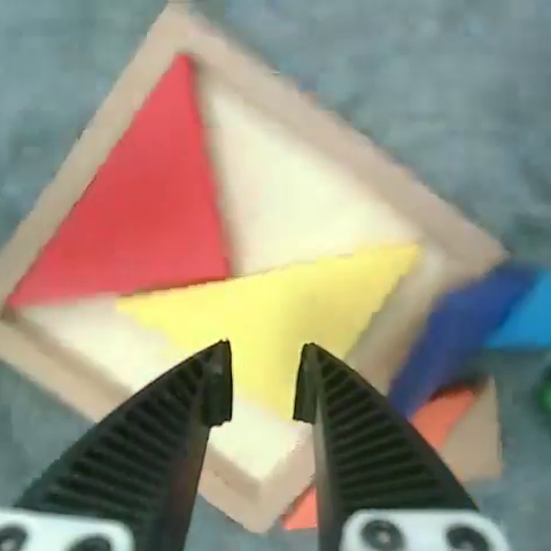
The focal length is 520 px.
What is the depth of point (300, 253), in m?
0.166
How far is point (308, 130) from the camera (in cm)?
16.1
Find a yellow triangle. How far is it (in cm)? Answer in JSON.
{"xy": [273, 311], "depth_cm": 16.7}
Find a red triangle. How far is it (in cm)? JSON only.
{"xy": [141, 219], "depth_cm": 16.1}
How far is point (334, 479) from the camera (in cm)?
8.6
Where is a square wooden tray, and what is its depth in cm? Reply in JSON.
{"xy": [68, 171], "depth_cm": 16.0}
